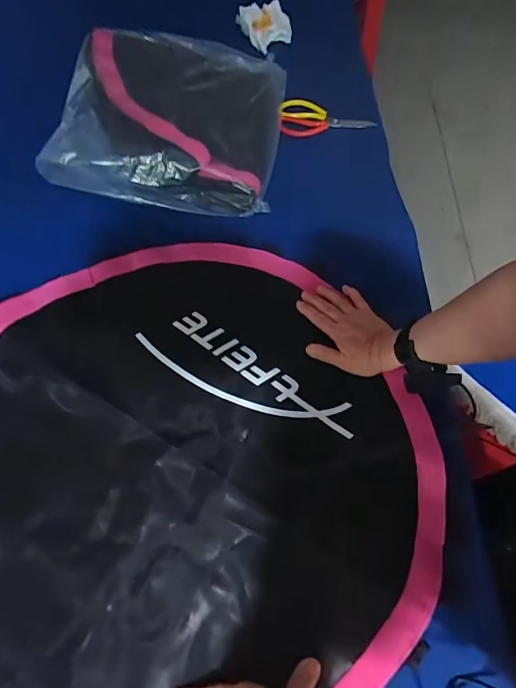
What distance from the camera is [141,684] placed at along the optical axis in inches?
17.71

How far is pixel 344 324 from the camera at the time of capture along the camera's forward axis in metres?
0.615

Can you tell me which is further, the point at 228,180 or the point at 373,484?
the point at 228,180

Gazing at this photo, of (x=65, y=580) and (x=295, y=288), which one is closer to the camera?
(x=65, y=580)

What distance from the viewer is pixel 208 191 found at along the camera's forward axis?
682 millimetres

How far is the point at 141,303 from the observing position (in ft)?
2.097

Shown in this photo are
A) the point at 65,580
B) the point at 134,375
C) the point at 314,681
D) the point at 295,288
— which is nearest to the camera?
the point at 314,681

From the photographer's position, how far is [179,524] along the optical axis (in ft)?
1.728

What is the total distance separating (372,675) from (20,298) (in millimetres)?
704

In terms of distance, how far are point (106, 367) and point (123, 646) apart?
1.168 feet

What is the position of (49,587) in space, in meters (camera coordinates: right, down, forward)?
(-0.258, 0.303, 0.485)

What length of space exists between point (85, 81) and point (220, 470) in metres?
0.691

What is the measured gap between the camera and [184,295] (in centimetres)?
66.6

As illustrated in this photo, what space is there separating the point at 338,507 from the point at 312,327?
0.905 feet

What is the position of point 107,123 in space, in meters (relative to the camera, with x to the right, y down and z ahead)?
(-0.263, -0.387, 0.684)

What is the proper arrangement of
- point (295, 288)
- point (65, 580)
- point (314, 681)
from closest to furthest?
point (314, 681) → point (65, 580) → point (295, 288)

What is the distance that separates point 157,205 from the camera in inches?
27.98

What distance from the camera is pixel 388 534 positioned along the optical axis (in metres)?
0.519

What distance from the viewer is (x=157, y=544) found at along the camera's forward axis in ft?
1.700

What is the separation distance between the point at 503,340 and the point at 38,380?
0.599 meters

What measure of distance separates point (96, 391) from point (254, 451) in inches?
9.82

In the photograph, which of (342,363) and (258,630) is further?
(342,363)

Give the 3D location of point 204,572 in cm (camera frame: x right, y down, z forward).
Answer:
(-6.9, 29.7, 50.8)
